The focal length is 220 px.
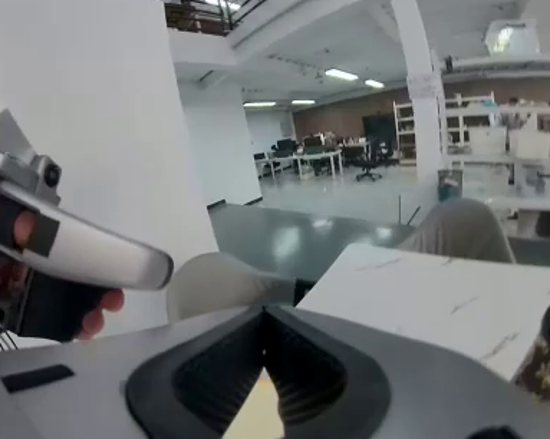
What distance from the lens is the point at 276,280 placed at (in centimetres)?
76.0

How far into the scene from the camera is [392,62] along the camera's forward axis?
12.299 feet

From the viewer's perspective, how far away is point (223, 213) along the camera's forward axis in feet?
13.204

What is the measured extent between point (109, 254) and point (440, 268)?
2.132ft

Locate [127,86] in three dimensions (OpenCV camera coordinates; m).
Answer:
(-0.673, -0.602, 0.761)

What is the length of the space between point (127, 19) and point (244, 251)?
7.525 ft

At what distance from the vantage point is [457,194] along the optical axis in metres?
1.522

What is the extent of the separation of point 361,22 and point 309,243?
9.958ft

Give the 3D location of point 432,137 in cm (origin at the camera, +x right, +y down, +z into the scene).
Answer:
(141.0, -70.6, 162.1)

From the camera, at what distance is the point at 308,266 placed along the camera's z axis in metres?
2.005

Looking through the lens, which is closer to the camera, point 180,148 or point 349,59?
point 180,148

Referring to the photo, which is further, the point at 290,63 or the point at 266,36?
the point at 290,63

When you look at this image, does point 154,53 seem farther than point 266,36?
No

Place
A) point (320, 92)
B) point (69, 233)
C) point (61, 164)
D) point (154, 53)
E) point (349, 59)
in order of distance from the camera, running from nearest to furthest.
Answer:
point (69, 233), point (61, 164), point (154, 53), point (349, 59), point (320, 92)

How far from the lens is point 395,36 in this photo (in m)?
2.449

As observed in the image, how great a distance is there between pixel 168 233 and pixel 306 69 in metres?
4.633

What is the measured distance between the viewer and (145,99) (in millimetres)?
841

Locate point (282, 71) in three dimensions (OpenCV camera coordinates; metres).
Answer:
(0.167, -2.847, 3.637)

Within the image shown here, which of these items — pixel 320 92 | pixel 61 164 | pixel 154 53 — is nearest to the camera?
pixel 61 164

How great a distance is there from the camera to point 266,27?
2.240 m

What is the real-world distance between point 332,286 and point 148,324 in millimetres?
943

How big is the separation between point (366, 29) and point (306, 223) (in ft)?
9.828

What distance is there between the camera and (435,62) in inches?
54.25
